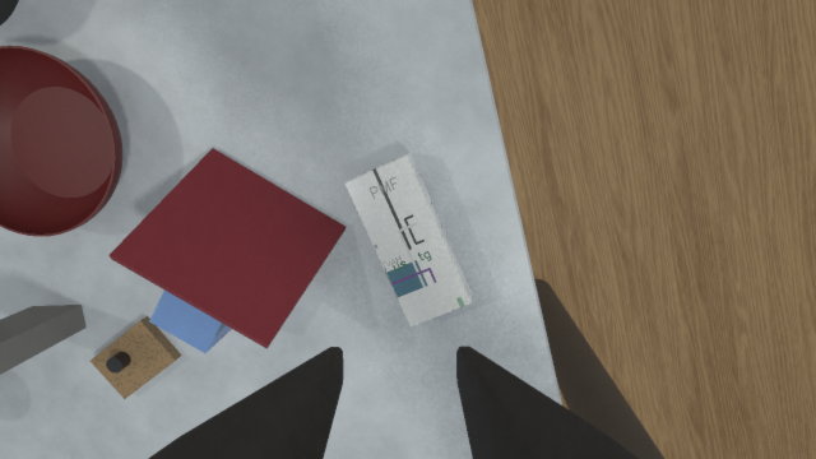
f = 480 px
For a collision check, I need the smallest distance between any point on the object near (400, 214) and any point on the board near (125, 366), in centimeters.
19.8 cm

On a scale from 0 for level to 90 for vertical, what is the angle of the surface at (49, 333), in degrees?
90°

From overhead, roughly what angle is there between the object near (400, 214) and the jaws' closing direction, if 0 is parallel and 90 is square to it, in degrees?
66°

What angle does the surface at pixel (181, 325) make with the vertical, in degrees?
90°

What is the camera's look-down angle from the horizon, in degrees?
77°

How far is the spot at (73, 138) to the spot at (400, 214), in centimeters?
26.3 cm

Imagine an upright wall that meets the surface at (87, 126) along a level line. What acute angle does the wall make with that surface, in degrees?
90°

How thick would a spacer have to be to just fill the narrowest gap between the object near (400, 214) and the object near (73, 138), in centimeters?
16.1 cm

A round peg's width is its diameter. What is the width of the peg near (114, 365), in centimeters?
1.4 cm

